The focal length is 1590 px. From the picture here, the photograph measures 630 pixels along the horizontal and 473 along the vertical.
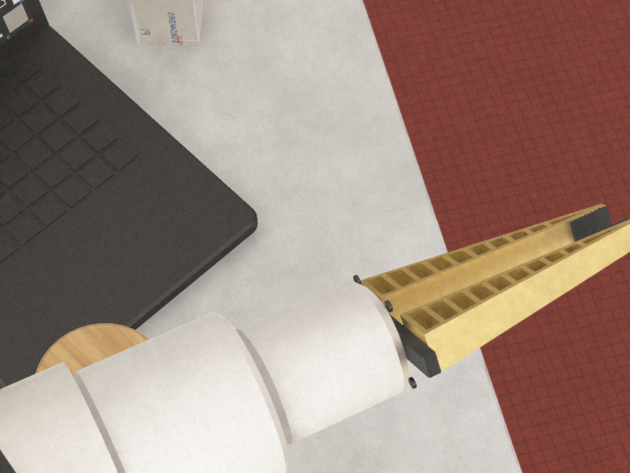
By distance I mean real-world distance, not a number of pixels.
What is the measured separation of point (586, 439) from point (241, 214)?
29.42 inches

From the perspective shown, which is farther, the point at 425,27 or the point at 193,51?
the point at 425,27

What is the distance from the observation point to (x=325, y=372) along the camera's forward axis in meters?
0.619

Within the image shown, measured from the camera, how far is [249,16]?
3.484ft

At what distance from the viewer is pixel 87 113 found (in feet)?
3.312

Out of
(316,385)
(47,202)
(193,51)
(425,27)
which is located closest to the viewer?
(316,385)

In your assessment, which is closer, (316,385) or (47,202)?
(316,385)

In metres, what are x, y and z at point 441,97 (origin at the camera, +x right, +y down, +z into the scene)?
(0.145, -0.160, 1.825)

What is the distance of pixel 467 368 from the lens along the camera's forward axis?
92.8 cm

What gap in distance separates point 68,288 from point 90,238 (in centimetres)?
3.6

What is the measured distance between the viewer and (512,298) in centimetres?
63.8

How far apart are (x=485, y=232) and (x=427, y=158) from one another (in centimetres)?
11.3

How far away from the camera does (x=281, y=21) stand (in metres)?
1.059

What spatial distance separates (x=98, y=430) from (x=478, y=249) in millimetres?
191

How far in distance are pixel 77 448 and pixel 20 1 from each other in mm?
504

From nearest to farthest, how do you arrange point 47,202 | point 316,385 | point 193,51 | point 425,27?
point 316,385 → point 47,202 → point 193,51 → point 425,27

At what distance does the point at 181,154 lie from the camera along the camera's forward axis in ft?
3.258

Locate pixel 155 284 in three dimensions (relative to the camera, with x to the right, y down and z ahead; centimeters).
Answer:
(-9.5, 2.8, 94.7)

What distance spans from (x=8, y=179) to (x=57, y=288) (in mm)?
85

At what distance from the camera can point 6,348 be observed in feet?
3.046

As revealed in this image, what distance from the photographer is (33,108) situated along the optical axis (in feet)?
3.326

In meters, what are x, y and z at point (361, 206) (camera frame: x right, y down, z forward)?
(0.029, -0.019, 0.985)
